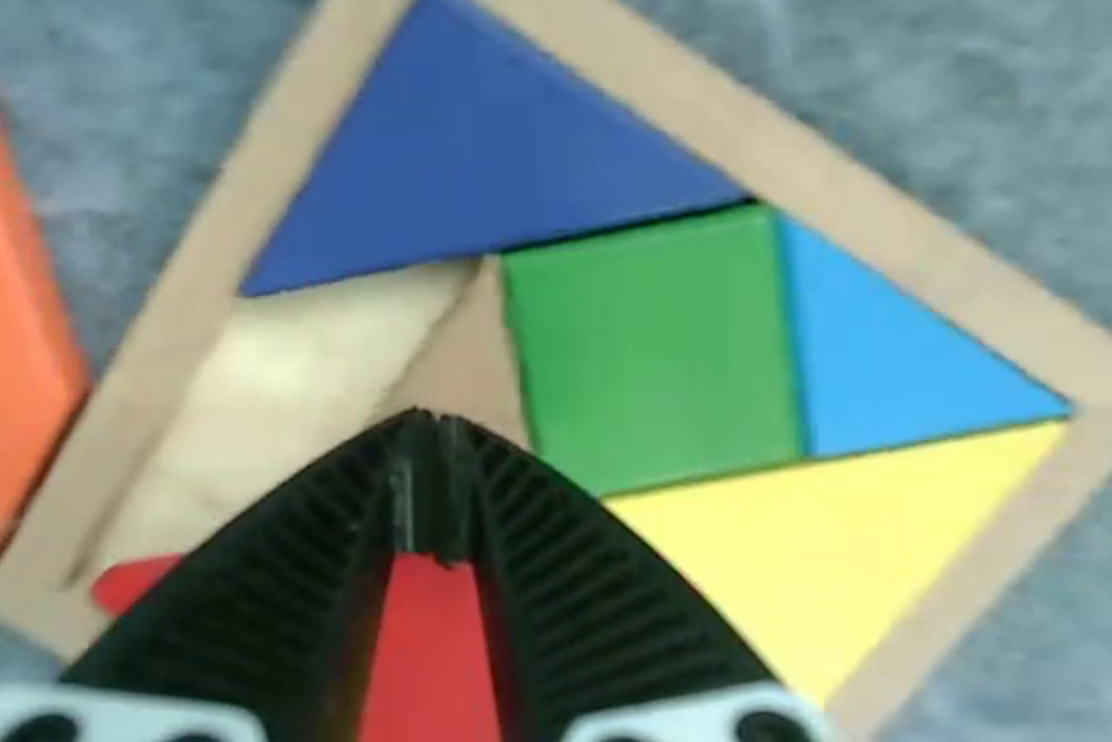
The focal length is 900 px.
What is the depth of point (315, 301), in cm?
11.9
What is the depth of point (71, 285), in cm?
12.7
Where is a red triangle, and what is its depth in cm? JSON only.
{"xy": [429, 695], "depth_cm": 13.2}
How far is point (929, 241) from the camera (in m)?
0.115
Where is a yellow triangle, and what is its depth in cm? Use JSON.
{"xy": [813, 555], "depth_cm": 12.5}
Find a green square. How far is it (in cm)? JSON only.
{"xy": [653, 335], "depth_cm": 11.8}
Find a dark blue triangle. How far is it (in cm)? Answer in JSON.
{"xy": [469, 149], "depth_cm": 11.3}
